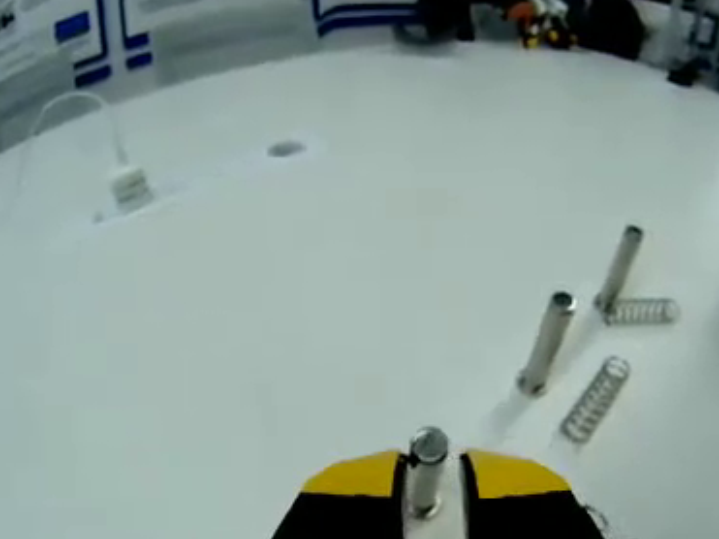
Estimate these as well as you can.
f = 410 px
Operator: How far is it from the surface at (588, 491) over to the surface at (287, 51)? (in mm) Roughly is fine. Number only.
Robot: 1068
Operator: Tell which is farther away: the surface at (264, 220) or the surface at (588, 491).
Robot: surface at (264, 220)
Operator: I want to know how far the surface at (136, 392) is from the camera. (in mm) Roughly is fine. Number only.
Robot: 194
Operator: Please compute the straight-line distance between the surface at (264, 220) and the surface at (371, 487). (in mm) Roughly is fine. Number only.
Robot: 257
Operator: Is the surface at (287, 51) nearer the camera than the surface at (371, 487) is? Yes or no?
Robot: No
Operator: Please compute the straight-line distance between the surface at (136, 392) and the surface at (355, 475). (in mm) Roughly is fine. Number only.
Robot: 158
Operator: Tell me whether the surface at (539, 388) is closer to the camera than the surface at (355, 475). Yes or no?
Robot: No
